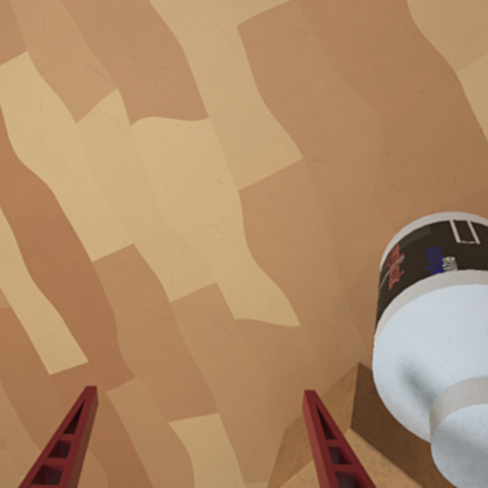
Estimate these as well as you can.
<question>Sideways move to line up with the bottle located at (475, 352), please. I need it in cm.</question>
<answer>right by 8.1 cm</answer>
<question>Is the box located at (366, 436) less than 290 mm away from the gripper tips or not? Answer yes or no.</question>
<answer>yes</answer>
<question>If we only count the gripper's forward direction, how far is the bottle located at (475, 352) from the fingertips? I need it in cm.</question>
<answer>2.0 cm</answer>
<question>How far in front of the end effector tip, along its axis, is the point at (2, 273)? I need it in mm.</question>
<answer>206 mm</answer>
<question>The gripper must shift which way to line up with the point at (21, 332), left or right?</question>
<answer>left</answer>
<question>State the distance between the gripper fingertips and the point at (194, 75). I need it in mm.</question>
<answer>185 mm</answer>
